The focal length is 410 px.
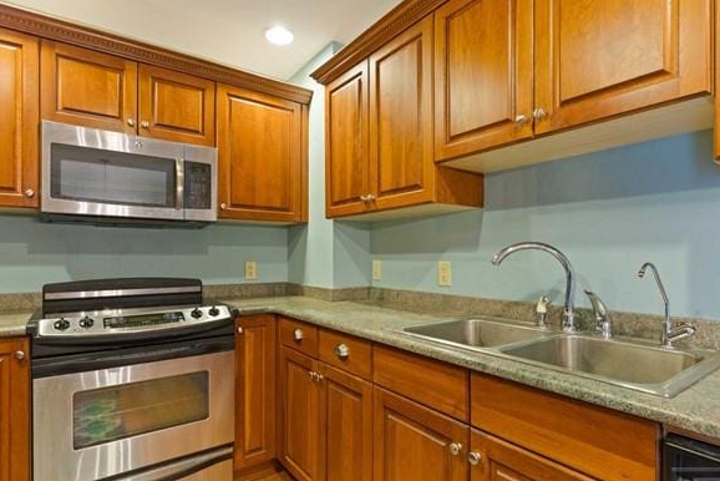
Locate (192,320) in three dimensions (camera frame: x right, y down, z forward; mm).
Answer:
(-797, 381, 1933)

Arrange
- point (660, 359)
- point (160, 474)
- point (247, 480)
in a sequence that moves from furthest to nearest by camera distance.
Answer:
point (247, 480)
point (160, 474)
point (660, 359)

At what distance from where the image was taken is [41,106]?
1.87 metres

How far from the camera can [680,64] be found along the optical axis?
1026 millimetres

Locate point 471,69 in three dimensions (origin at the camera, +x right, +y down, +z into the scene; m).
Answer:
(0.42, -0.65, 1.55)

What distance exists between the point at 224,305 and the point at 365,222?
976 millimetres

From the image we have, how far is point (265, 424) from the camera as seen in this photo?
86.4 inches

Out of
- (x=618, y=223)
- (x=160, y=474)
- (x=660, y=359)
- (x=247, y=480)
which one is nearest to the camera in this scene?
(x=660, y=359)

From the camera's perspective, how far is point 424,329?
5.29ft

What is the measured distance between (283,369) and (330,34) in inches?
75.1

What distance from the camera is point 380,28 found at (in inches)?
76.2

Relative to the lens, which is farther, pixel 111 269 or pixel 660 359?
pixel 111 269

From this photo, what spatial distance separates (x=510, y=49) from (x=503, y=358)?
102cm

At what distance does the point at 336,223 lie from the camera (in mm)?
2474

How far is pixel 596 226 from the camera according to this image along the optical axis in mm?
1518

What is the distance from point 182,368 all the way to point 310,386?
602 mm

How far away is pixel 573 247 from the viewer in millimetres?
1581

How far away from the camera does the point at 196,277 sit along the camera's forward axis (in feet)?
8.41

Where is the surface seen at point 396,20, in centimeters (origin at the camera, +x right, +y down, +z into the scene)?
(17, -100, 186)

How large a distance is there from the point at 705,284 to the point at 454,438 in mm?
892

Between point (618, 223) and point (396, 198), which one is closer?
point (618, 223)

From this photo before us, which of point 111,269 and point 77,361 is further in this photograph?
point 111,269

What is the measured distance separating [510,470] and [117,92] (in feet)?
7.65
